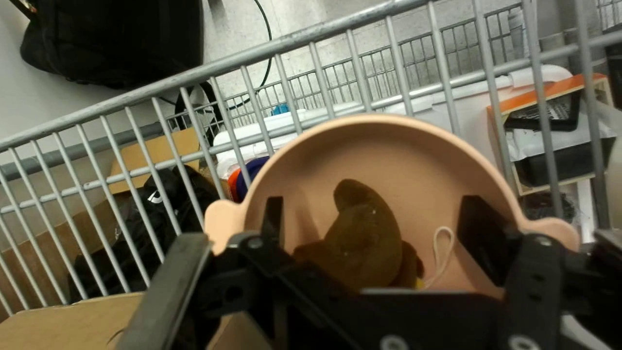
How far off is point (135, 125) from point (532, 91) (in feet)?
1.726

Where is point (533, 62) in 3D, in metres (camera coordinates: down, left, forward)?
(-0.052, -0.104, 0.166)

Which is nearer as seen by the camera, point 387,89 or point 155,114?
point 387,89

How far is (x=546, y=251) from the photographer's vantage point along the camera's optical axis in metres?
0.103

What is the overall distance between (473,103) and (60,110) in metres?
0.729

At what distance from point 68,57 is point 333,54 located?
535 millimetres

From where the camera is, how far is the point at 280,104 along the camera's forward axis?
858mm

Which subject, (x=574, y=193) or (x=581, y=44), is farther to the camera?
(x=574, y=193)

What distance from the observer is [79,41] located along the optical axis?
0.583m

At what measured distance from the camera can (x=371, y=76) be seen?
2.514 ft

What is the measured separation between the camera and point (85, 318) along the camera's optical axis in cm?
23.6

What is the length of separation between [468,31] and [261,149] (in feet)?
1.560

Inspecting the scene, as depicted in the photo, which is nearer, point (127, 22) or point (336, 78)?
point (127, 22)

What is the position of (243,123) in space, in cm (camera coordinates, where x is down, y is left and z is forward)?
(-13.1, 16.9, 90.6)

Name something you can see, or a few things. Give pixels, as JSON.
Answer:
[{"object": "brown doll", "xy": [364, 238]}]

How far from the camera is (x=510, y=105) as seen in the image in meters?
0.499

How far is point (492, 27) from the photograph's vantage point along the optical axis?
27.03 inches

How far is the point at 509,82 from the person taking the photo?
20.45 inches
